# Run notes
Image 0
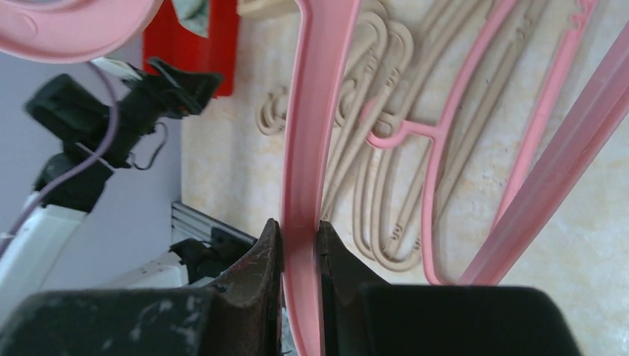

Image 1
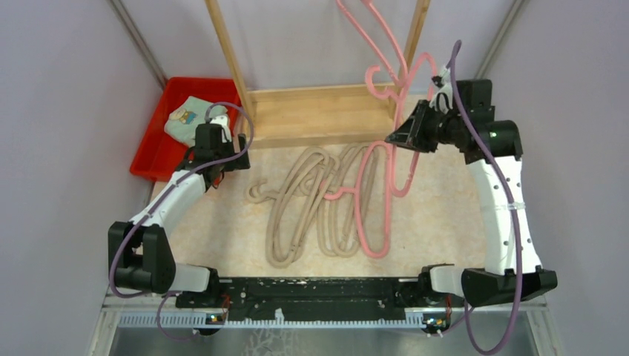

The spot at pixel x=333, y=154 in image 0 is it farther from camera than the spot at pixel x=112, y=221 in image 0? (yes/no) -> no
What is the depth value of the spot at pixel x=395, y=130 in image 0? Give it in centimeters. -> 47.3 centimetres
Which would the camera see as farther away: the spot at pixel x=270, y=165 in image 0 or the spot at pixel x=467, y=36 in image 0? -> the spot at pixel x=270, y=165 in image 0
